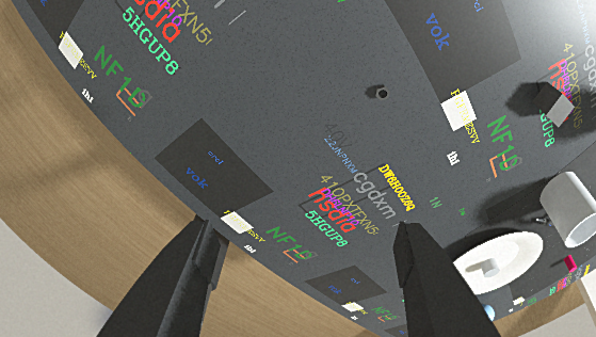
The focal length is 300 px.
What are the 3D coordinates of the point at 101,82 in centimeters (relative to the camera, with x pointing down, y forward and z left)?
(-9.6, 29.7, 24.1)

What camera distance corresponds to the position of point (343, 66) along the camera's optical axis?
0.262 metres

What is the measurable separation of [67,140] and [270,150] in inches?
66.37

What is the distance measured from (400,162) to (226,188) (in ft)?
0.716

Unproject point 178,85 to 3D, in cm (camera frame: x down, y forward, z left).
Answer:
(-8.5, 29.2, 12.9)

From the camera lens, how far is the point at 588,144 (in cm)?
27.6

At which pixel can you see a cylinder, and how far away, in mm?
(489,268), 422 mm

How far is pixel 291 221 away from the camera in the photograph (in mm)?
405

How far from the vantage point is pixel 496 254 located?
1.402 feet

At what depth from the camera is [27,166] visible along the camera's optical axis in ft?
5.290

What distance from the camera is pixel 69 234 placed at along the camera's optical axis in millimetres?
2076

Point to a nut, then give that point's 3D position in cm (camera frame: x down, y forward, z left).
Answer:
[382, 96], at (-6.9, 27.4, -8.2)

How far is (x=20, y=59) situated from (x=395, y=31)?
74.69 inches

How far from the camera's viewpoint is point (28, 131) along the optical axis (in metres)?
1.386

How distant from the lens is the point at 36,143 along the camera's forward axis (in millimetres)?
1437

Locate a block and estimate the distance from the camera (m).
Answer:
(553, 103), 0.222 m

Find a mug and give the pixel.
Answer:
[572,209]

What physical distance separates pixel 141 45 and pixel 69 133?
1.566 metres
